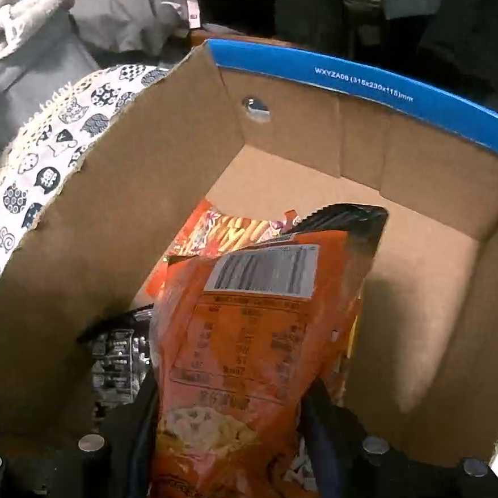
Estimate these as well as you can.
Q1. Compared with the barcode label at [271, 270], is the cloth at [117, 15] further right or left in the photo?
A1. Left.

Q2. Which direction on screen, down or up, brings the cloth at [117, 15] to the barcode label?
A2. Down.

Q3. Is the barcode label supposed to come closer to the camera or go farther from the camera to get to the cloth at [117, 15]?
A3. Farther.

